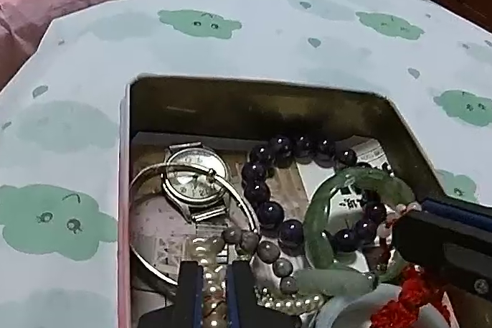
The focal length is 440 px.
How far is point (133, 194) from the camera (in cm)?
21.5
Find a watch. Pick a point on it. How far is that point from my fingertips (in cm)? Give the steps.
Where the fingertips would meet: at (208, 275), depth: about 13.1 cm
Watch: at (194, 195), depth: about 21.7 cm
Forward = object depth - fingertip depth = 21.7 - 13.1 = 8.6 cm
Right of the fingertips: about -0.7 cm
Down from the fingertips: about -1.7 cm
Distance = sqrt(forward^2 + right^2 + down^2) = sqrt(8.6^2 + (-0.7)^2 + (-1.7)^2) = 8.8 cm
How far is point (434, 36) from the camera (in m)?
0.391
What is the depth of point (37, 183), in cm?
21.3
